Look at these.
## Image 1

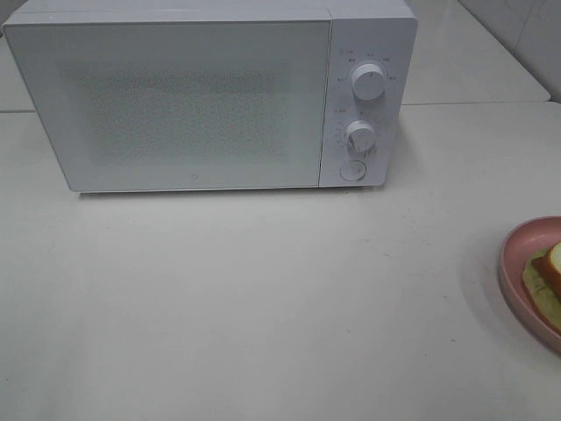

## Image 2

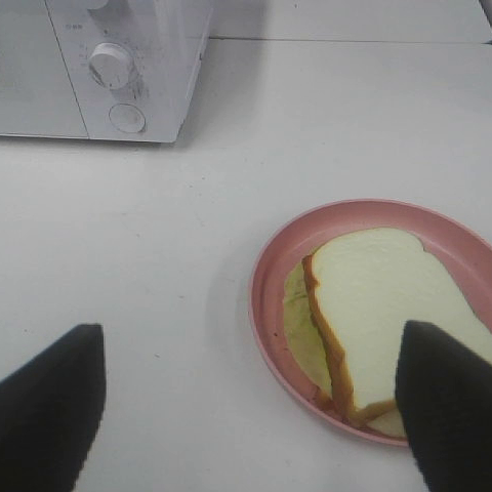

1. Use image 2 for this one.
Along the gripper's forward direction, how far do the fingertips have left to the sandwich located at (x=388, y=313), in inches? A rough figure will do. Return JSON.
{"estimate_in": 8}
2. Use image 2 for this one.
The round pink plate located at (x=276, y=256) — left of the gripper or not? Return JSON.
{"estimate": false}
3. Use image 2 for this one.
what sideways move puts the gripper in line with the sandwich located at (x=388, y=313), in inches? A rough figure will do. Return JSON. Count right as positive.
{"right_in": 4}
